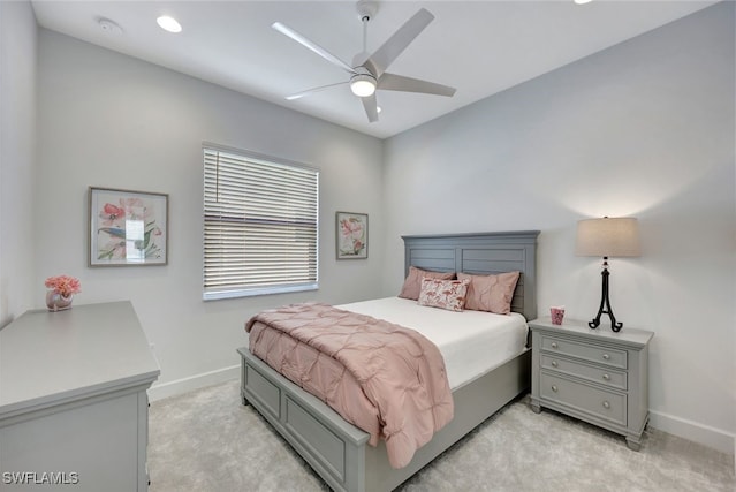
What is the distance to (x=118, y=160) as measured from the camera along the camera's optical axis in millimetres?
2639

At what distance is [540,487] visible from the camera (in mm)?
1789

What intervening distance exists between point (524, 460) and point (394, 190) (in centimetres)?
344

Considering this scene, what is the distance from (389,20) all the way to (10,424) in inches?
109

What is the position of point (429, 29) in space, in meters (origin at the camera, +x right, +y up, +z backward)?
(0.46, 1.64, -2.35)

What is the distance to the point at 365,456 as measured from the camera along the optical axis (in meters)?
1.54

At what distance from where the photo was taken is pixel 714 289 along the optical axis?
2.18 m

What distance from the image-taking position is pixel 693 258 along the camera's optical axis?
2.25 meters

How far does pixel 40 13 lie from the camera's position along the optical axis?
7.15ft

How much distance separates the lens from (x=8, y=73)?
1.61 m

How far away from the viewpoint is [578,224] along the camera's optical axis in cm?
249

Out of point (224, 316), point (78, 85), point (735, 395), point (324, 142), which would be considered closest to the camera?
point (735, 395)

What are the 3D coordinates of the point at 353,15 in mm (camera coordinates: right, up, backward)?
(-106, 1632, -2196)

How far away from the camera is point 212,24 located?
2309 mm

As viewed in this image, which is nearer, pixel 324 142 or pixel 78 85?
pixel 78 85

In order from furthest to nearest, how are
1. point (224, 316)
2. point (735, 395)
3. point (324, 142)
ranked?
point (324, 142) → point (224, 316) → point (735, 395)

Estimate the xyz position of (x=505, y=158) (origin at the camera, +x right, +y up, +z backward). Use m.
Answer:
(1.48, 0.94, -3.34)

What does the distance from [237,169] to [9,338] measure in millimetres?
2377

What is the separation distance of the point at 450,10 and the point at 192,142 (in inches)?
99.6

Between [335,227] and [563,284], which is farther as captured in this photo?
[335,227]

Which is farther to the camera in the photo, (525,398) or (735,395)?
(525,398)

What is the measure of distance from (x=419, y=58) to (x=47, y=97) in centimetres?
295

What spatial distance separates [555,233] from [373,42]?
2356 mm
